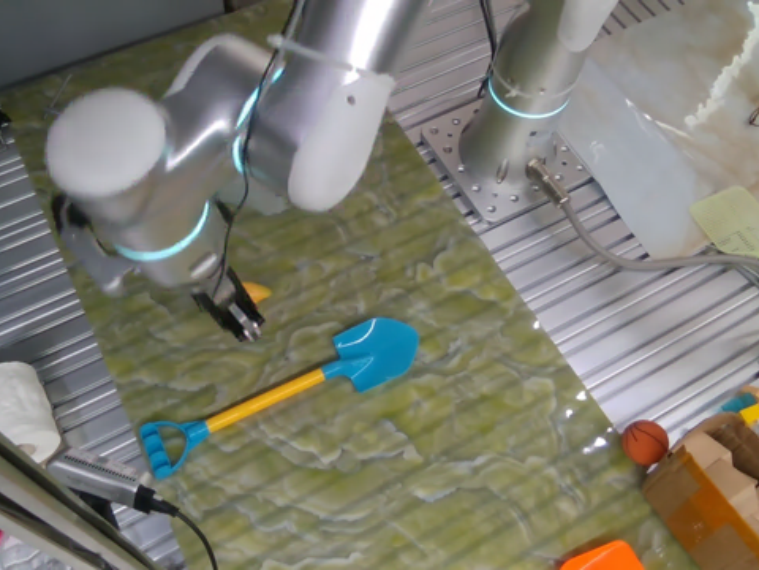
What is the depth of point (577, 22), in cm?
90.8
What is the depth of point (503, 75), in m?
1.048
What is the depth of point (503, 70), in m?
1.044
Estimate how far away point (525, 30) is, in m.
0.974
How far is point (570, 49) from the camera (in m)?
0.966
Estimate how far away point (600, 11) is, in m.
0.917
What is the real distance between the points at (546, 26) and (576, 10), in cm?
5.8
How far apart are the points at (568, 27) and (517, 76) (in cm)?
11.9
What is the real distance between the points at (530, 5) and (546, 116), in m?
0.190
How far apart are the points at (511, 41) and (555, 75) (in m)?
0.076
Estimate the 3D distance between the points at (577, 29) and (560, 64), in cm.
7.0
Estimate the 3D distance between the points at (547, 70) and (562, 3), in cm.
12.0
